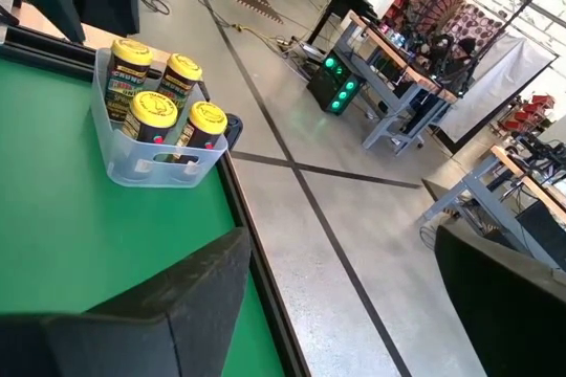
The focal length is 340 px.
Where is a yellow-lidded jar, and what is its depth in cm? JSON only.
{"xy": [131, 58], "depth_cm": 44.0}
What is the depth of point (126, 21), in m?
0.299
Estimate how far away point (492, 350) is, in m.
0.079
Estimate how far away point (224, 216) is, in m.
0.486
